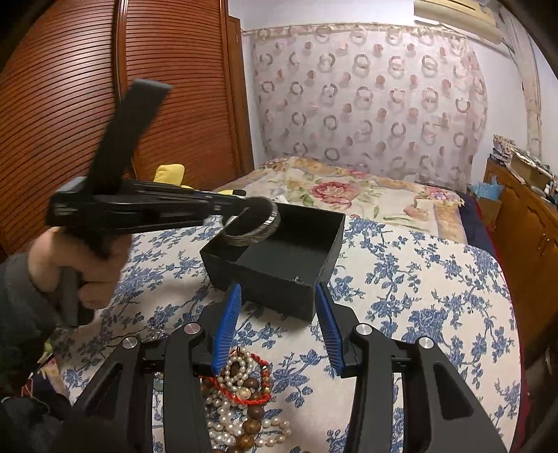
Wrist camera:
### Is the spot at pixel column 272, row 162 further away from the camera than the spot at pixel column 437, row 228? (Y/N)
Y.

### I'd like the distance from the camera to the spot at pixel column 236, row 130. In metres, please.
1.3 m.

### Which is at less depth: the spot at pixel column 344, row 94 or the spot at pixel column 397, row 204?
The spot at pixel column 397, row 204.

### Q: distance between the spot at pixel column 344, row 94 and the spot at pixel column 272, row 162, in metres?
1.0 m.

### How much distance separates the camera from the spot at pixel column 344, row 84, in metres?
1.5 m.

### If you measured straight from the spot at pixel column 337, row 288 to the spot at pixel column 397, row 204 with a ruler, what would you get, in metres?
0.9 m.

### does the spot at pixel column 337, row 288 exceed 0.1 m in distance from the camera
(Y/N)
Y.

